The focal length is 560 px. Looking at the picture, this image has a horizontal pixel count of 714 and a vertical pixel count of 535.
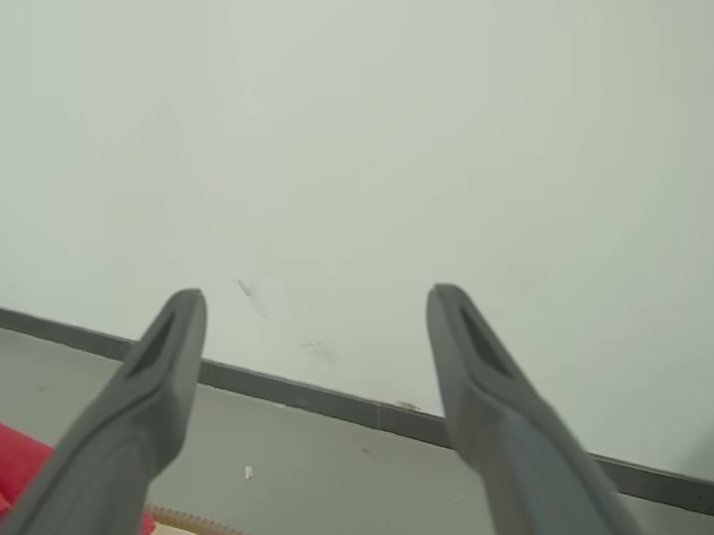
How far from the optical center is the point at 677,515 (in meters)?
0.578

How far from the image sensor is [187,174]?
22.35 inches

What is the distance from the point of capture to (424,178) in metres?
0.481

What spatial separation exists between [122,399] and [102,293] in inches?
28.58

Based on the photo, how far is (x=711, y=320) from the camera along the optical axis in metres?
0.465

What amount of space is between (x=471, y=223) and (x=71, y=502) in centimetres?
45.2

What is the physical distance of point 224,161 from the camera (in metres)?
0.541

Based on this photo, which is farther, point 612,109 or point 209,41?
point 209,41

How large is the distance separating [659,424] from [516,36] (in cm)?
37.3

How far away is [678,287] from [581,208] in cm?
9.8

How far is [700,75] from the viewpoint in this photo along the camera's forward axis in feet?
1.233

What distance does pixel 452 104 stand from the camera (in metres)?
0.439

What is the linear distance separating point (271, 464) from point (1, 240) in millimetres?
500

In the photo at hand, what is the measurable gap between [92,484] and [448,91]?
41.5cm

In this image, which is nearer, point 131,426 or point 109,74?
point 131,426

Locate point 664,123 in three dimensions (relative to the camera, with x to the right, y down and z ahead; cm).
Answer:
(20.6, -9.6, 39.9)

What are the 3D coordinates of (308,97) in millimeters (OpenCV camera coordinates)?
(-40, -144, 476)

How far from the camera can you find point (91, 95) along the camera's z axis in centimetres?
55.3

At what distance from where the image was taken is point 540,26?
392 millimetres

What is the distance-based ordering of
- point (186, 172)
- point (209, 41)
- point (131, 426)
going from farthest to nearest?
point (186, 172), point (209, 41), point (131, 426)

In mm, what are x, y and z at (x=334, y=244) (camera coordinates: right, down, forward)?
(-21, -22, 553)

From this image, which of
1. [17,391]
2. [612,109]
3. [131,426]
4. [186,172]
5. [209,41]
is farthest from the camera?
[17,391]

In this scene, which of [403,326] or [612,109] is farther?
[403,326]
